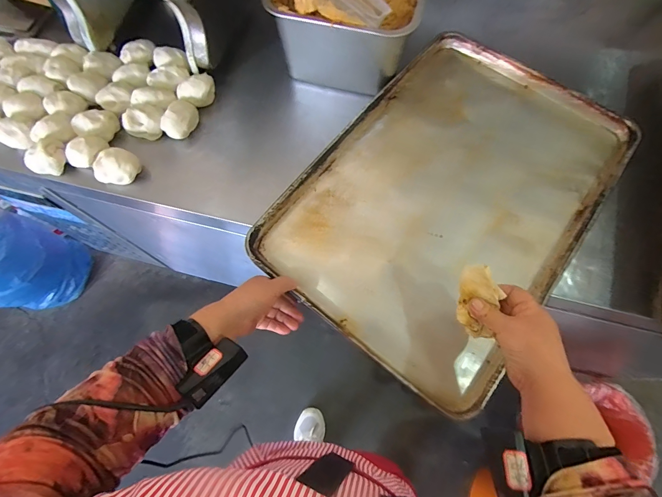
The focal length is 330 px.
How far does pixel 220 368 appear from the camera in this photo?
34.5cm

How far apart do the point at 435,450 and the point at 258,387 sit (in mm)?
637

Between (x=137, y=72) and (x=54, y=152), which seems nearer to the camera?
(x=54, y=152)

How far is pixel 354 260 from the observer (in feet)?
1.710

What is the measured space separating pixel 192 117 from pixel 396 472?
33.66 inches

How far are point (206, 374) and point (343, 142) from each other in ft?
1.403

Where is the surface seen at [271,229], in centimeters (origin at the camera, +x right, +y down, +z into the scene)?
(-9.7, -3.0, 53.9)

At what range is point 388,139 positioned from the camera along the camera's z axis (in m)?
0.588

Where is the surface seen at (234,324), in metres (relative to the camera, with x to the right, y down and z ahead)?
(-0.117, 0.092, 0.402)

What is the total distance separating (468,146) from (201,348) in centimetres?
53.3

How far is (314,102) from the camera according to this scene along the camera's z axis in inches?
25.44

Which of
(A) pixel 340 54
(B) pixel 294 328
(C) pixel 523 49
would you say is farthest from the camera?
(C) pixel 523 49

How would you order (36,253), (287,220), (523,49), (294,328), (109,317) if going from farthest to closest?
(109,317) → (36,253) → (523,49) → (287,220) → (294,328)

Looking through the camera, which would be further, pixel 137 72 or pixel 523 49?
pixel 523 49

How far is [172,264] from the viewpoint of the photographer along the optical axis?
118.7 centimetres

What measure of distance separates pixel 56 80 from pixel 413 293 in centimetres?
77.9

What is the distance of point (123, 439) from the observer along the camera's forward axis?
0.306 metres

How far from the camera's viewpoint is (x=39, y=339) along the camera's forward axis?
1.273m

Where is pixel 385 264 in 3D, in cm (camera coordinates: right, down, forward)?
(8.6, 2.4, 51.7)

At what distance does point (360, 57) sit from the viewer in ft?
2.042

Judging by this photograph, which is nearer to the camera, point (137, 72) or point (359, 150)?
point (359, 150)

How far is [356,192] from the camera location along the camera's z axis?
56.2cm

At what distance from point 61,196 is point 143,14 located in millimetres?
463
